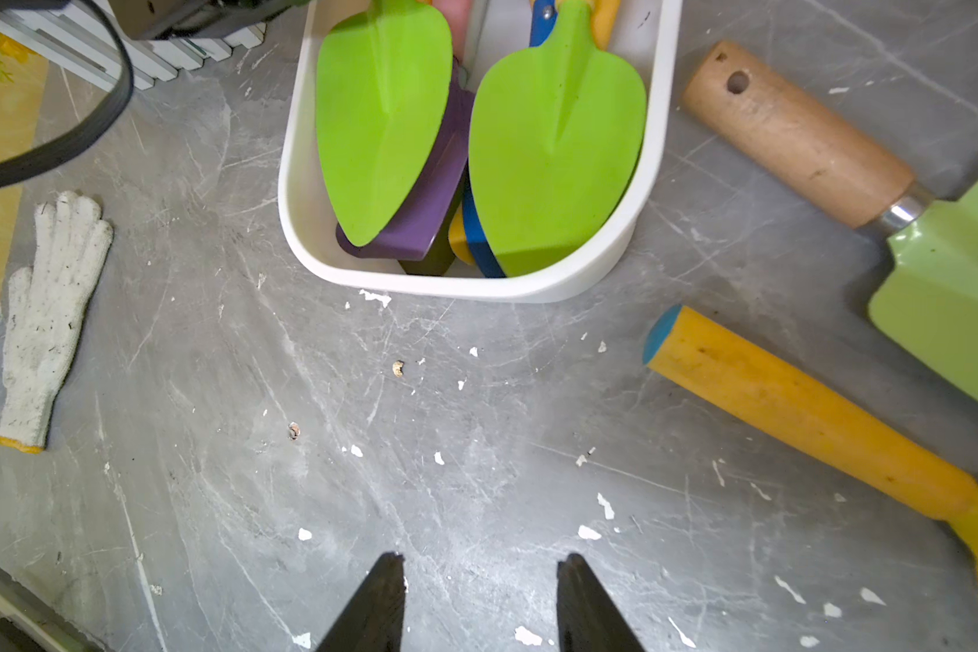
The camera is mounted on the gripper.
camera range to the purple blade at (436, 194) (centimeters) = 17.7
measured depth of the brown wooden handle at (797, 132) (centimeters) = 13.7
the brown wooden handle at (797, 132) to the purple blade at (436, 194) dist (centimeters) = 13.6
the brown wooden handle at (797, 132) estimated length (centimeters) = 8.7
